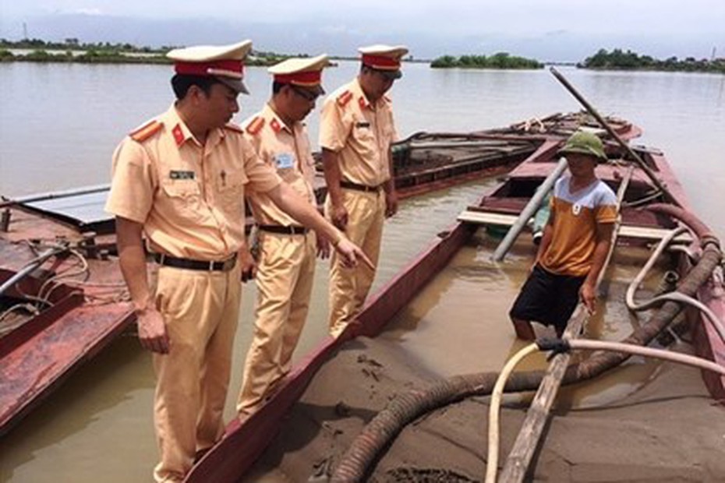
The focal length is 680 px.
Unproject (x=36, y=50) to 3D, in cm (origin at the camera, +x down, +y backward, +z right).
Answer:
(-1860, -6594, -3171)

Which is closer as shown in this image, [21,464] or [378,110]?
[21,464]

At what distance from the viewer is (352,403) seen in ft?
11.0

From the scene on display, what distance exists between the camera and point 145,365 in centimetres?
466

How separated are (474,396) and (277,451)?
998 millimetres

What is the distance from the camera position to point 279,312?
3.27m

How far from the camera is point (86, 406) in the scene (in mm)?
4133

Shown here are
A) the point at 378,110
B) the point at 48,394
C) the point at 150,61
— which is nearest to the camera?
the point at 48,394

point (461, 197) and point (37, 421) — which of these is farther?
point (461, 197)

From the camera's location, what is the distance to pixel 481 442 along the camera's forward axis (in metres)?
3.04

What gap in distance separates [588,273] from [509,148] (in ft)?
32.3

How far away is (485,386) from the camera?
3.41 metres

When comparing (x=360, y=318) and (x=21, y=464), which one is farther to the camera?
(x=360, y=318)

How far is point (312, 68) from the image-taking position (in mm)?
3281

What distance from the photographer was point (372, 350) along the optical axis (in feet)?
12.9

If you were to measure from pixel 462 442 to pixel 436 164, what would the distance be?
9202 millimetres

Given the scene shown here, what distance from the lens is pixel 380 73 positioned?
13.5 feet

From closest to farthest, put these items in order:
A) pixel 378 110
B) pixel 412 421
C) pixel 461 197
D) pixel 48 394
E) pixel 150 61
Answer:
pixel 412 421 → pixel 48 394 → pixel 378 110 → pixel 461 197 → pixel 150 61

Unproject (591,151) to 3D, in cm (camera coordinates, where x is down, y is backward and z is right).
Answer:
(-49, -371, 125)

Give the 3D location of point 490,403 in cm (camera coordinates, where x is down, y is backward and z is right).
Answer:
(72, -303, 57)

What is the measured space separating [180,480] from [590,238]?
2.67 m

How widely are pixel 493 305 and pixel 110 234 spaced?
351 cm

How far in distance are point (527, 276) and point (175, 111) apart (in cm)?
459
